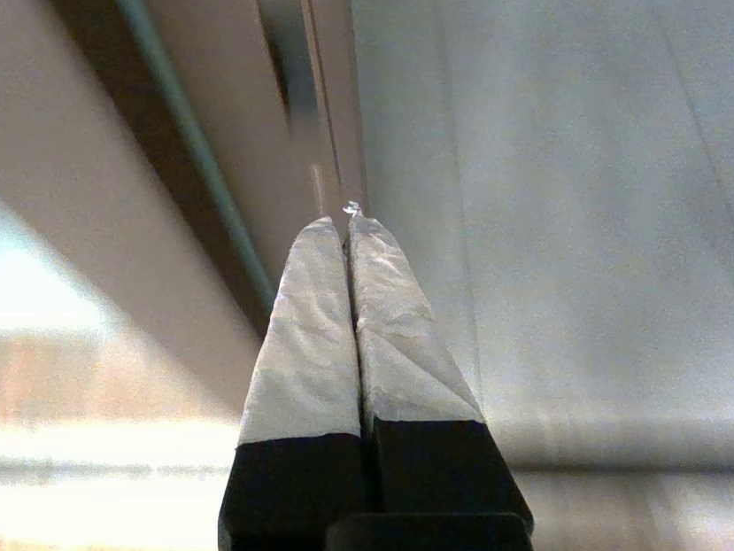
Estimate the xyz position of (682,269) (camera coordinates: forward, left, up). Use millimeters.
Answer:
(1345, -676, 13)

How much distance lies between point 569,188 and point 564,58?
416 mm

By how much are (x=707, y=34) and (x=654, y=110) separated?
299 millimetres

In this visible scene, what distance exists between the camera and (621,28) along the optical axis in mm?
1658

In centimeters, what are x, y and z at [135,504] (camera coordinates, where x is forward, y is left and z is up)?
(124.6, 52.5, -52.0)

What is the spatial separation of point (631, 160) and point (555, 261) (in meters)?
0.339

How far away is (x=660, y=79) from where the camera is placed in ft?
5.173

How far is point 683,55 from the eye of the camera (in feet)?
5.267

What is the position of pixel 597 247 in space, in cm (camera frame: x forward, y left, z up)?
(138.0, -51.3, 6.4)

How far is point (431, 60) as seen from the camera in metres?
1.646

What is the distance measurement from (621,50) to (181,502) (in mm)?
1601

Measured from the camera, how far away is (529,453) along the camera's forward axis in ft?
3.915

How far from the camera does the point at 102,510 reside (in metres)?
1.238

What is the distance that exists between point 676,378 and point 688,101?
2.401 ft

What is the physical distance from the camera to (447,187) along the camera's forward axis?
1471 millimetres

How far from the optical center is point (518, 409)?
4.055 feet

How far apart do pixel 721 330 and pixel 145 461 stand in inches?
49.71

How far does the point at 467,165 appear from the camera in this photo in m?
1.495
